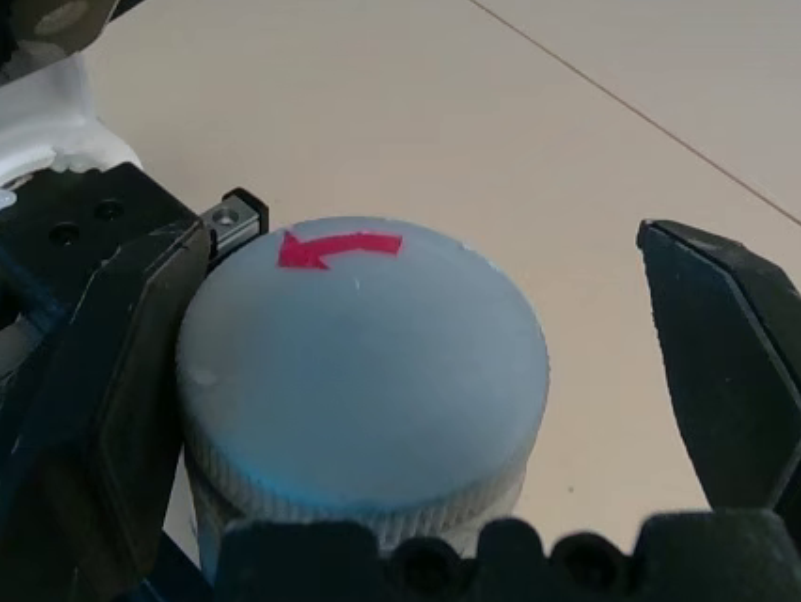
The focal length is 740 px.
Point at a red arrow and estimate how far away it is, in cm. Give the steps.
Pixel: (298, 253)
Endpoints: (279, 251), (397, 251)
Apparent size = 397 - 279 = 118 px
True size ≈ 1.8 cm
Distance = focal length × true size / apparent size = 740 × 1.8 / 118 = 11.3 cm
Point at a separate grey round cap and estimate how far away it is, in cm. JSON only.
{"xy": [365, 356], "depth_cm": 9.4}
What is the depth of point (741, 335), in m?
0.092
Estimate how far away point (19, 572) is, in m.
0.067
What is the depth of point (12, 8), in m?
0.102
